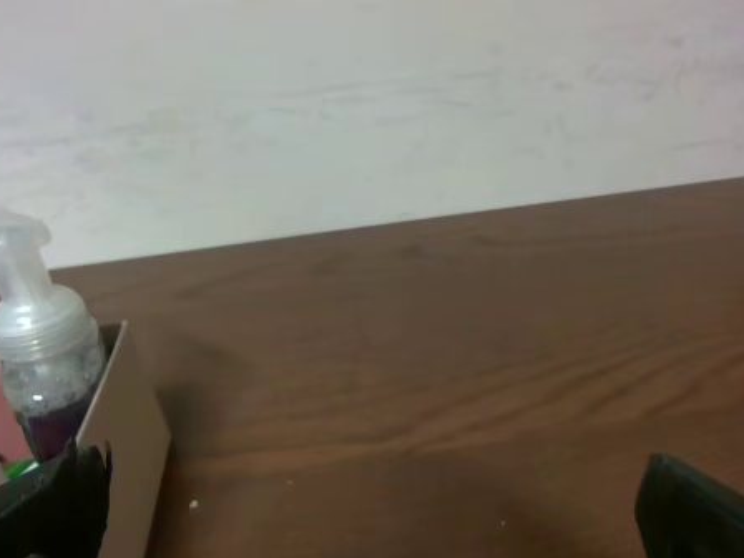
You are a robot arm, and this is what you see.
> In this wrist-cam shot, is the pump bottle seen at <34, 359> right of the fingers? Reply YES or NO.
NO
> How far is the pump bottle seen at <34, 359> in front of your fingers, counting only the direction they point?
13.3 cm ahead.
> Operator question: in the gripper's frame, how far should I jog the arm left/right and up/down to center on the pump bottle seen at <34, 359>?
Move 15.1 cm left and 5.4 cm down.
